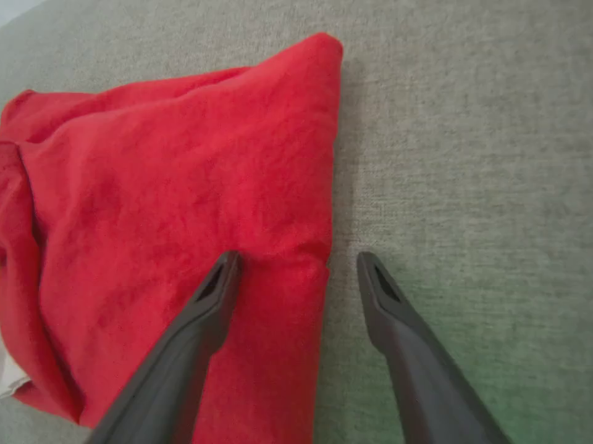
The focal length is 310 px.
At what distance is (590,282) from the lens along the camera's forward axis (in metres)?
0.081

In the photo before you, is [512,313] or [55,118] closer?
[512,313]

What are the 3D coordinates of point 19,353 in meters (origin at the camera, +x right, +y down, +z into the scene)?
(-0.115, 0.055, 0.123)

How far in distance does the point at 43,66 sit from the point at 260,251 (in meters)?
0.282

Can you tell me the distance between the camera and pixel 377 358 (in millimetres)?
97

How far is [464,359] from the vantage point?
88 millimetres

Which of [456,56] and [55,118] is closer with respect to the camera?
[456,56]

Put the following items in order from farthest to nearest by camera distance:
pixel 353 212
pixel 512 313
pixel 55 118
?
pixel 55 118
pixel 353 212
pixel 512 313

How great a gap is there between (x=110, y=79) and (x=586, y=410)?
0.270 metres

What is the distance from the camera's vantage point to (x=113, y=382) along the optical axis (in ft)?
0.380

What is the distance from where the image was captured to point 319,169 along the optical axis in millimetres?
105

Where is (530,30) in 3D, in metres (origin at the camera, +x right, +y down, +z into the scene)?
(0.084, -0.069, 0.104)

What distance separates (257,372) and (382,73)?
0.121 meters

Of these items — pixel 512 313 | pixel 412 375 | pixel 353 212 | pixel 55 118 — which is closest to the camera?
pixel 412 375

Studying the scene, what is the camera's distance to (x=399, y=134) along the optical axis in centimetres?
11.2

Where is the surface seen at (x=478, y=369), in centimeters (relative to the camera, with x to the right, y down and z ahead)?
(5.3, 4.3, 8.7)

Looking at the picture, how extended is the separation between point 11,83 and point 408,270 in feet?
1.182

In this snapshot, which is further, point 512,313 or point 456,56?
point 456,56

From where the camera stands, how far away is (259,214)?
0.102 meters

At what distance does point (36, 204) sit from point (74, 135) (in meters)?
0.036

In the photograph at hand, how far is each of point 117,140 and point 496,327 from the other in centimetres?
15.0

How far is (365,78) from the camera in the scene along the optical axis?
12.3 centimetres

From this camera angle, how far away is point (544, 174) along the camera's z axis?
0.300 ft
